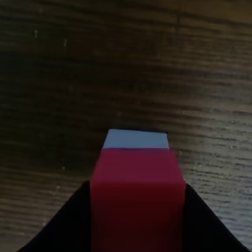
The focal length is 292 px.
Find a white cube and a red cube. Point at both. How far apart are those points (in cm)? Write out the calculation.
White cube: at (136, 140), depth ≈ 12.1 cm
Red cube: at (138, 206), depth ≈ 8.2 cm
Difference across the image ≈ 1.2 cm
Depth difference = 12.1 − 8.2 = 3.9 cm
Total distance = √(difference across the image² + depth difference²) = √(1.2² + 3.9²) = 4.1 cm
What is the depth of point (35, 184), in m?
0.137
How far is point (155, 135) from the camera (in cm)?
12.7
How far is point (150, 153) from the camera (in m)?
0.103
